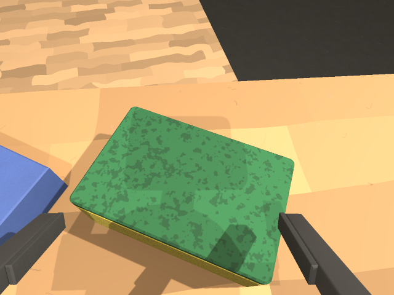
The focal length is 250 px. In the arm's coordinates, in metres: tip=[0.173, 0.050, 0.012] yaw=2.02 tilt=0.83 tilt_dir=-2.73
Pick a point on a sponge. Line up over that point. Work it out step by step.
Sponge: at (190, 195)
Where the gripper would land if it went straight down: (173, 228)
Error right in the image ≈ 0.008 m
Error up in the image ≈ 0.017 m
Image right, in the arm's axes = (cos(yaw), sin(yaw)) = (cos(2.02), sin(2.02)) = (-0.434, 0.901)
Image up, in the arm's axes = (-sin(yaw), cos(yaw)) = (-0.901, -0.434)
Move = error right × image right + error up × image up = 0.008 × (-0.434, 0.901) + 0.017 × (-0.901, -0.434) = (-0.019, 0.000) m
Goal = tip + move = (0.173, 0.050) + (-0.019, 0.000) = (0.154, 0.050) m
Distance to move = √((-0.019)² + 0.000²) = 0.019 m
Lined up before the move (within 0.02 m)? 0.019 < 0.02, so yes
